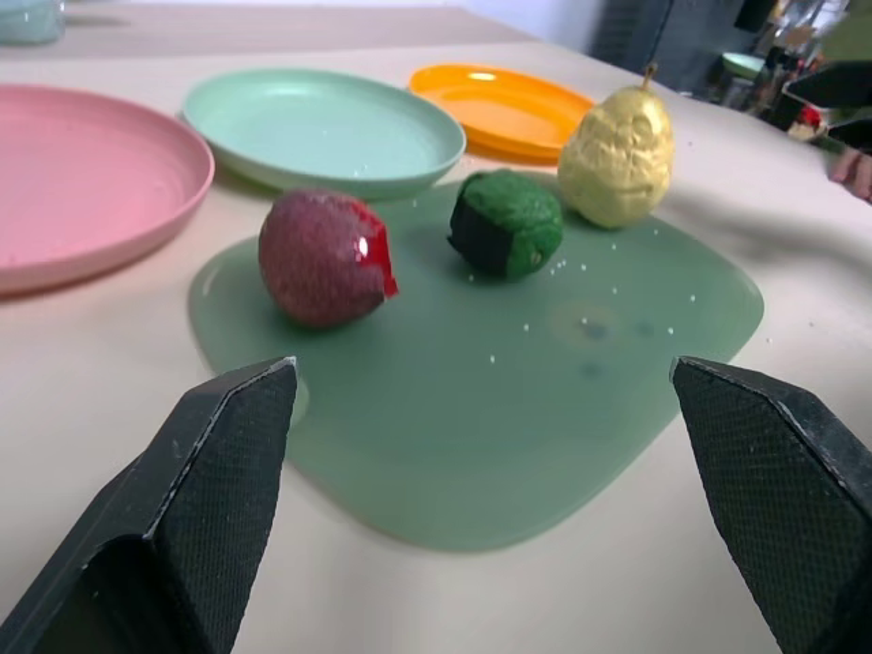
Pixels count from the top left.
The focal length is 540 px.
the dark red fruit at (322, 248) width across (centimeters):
5.3
